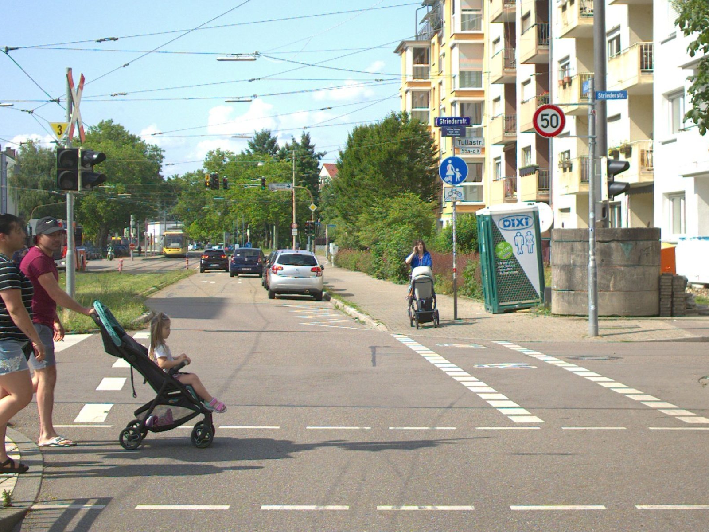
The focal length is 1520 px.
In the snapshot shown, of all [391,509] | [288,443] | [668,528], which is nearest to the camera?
[668,528]

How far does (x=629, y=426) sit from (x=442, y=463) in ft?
9.79

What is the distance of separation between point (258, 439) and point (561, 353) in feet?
36.0

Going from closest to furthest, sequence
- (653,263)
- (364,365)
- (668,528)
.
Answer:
(668,528) < (364,365) < (653,263)

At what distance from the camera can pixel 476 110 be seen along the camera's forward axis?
2968 inches

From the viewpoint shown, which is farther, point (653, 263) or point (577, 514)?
point (653, 263)

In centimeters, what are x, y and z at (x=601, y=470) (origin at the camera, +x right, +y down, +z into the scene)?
(164, 135, 1009)

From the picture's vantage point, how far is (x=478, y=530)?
7.90 m

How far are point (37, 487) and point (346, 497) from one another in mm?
1912

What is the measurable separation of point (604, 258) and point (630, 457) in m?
19.3

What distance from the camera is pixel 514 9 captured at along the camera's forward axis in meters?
66.0

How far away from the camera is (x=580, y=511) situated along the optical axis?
8.51 meters

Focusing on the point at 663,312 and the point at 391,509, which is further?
the point at 663,312

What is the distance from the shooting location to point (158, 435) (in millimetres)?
11004

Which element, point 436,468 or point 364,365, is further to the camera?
point 364,365

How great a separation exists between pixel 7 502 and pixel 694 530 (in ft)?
12.5

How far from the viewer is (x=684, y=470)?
10235 millimetres

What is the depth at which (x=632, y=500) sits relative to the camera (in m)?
8.94

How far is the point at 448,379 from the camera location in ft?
56.7

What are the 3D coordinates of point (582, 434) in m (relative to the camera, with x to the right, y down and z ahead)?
(1.81, 1.33, 12.08)

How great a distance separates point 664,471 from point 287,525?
10.3 ft

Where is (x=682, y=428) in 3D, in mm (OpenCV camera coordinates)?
(2699, 1333, 12496)

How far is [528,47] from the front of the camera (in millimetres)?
69088
